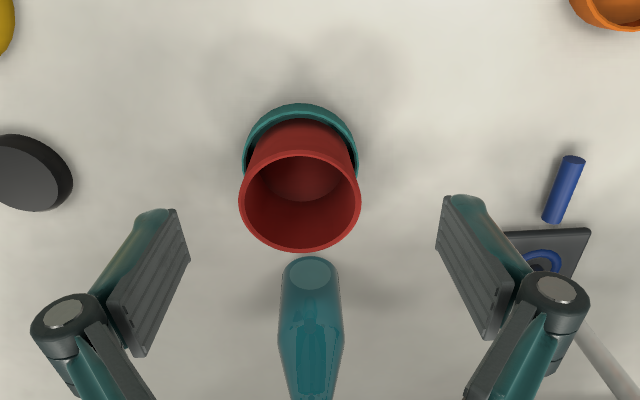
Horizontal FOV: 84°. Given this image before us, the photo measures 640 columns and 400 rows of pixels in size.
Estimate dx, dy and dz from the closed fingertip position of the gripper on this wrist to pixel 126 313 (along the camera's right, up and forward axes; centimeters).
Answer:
(-4.8, -2.0, -4.1)

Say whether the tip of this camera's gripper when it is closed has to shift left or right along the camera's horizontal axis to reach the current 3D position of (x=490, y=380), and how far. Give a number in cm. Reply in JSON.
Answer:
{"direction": "right", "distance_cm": 3.7}

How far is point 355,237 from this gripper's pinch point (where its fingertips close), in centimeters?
20.5

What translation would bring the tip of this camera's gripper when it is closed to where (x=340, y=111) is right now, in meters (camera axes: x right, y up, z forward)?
(0.019, 0.077, 0.135)

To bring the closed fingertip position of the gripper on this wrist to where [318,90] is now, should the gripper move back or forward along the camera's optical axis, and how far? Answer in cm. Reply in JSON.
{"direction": "forward", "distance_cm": 12.6}

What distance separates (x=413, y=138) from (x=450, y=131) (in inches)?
1.15

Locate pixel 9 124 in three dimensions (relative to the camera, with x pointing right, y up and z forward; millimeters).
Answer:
(-232, 56, 268)

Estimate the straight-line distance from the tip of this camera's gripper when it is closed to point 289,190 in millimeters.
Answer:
162

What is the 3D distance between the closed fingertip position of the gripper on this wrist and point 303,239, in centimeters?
12.7

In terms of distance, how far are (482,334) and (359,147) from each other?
201 mm

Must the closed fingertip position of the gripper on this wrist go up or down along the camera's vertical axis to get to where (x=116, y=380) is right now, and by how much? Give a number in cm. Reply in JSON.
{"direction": "down", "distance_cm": 2.7}

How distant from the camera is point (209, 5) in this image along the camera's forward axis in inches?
9.09

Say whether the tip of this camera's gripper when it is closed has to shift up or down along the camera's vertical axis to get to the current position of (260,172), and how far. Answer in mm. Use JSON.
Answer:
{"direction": "up", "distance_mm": 32}

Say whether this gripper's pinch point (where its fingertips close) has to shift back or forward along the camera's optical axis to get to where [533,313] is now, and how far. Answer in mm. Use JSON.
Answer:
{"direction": "back", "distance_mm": 52}

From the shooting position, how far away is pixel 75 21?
9.18 inches

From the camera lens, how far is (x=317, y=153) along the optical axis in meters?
0.213

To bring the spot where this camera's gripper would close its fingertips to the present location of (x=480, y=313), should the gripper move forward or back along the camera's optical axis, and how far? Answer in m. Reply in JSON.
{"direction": "back", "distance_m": 0.032}

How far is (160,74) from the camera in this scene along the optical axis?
0.829ft

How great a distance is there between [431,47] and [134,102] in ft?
0.710

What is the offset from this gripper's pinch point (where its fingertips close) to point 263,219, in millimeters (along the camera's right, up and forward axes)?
(-38, -4, 123)
